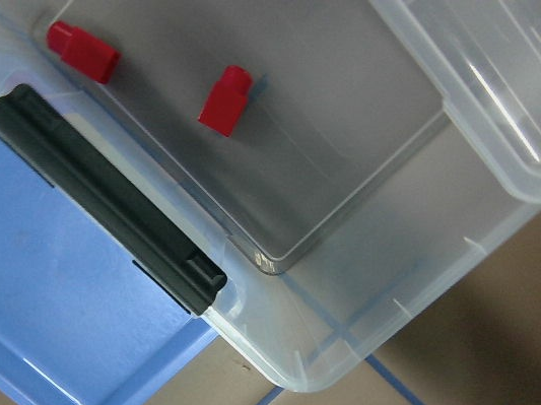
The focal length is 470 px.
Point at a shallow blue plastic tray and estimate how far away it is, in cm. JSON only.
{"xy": [5, 271], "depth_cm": 47.9}
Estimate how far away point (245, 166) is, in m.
0.454
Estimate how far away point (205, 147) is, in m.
0.449
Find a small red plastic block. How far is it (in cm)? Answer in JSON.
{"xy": [86, 53], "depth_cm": 39.2}
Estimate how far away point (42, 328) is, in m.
0.496
